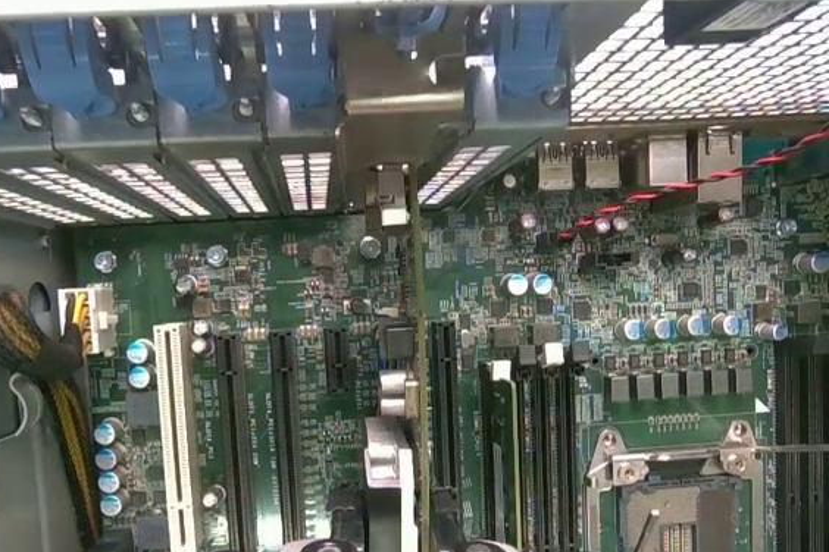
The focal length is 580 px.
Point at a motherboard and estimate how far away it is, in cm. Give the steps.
Pixel: (604, 410)
Edges: (90, 391), (779, 391)
Apparent span = 779 - 90 = 689 px
Actual span ≈ 27.6 cm
Distance = focal length × actual span / apparent span = 580 × 27.6 / 689 = 23.2 cm
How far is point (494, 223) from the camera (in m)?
0.225
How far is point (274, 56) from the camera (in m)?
0.099
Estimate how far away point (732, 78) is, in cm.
15.4
